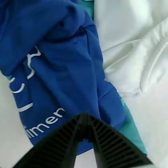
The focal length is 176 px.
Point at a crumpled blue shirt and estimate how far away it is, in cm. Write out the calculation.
Location: (62, 58)
Opposite edges: (9, 79), (100, 48)
Size in pixels = sqrt((100 - 9)^2 + (79 - 48)^2) = 96 px
Real size: about 10.4 cm
Distance from the camera = focal length * real size / size in pixels = 176 * 10.4 / 96 = 19.1 cm
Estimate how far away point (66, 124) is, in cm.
11.6
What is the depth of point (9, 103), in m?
0.272
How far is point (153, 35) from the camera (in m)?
0.172
